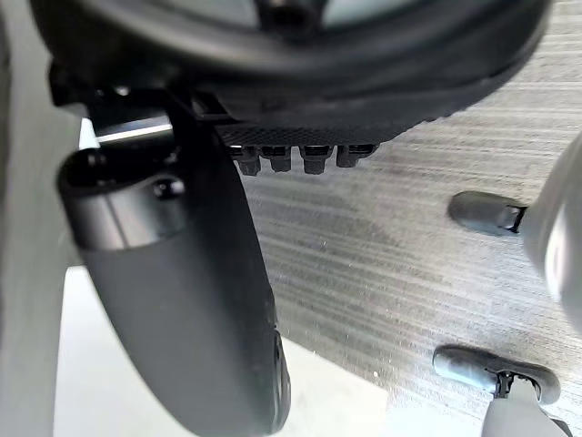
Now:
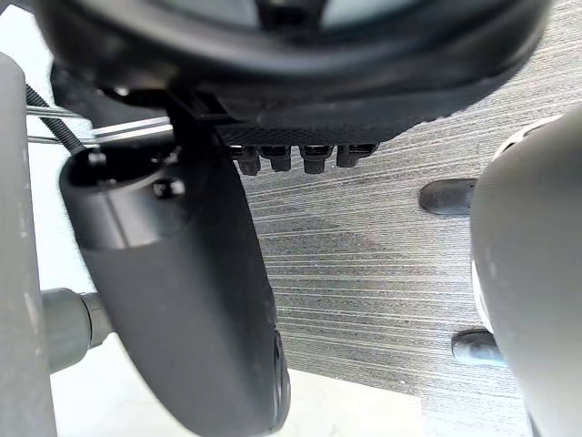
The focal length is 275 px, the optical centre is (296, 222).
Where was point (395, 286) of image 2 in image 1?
[396, 283]
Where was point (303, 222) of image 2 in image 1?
[323, 197]
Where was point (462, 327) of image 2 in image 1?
[450, 340]
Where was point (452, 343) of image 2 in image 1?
[435, 352]
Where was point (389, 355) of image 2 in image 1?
[370, 346]
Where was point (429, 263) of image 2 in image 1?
[437, 271]
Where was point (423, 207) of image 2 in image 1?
[450, 214]
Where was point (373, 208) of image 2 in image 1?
[399, 201]
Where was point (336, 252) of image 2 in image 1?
[348, 236]
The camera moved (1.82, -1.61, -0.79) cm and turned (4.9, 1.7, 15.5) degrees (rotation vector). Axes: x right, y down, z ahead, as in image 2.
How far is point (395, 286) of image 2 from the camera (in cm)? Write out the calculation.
In image 1: (396, 283)
Lens distortion: small
Corrected for the turn = (396, 283) rotated by (-4.9, -1.7, -15.5) degrees = (405, 279)
Disparity in x = 405 - 395 = 10 px
Pixels from centre = 405 - 296 = 109 px
Depth = (focal length * move right - pixels from centre * move ahead) / disparity = (275 * 1.82 - 109 * (-0.79)) / 10 = (500.5 - (-86.11)) / 10 = 586.61 / 10 = 58.7 cm
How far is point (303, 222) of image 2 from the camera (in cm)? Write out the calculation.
In image 1: (323, 197)
Lens distortion: small
Corrected for the turn = (323, 197) rotated by (-4.9, -1.7, -15.5) degrees = (310, 215)
Disparity in x = 310 - 303 = 7 px, too small to triangulate
Depth by eye ~ 66.9 cm
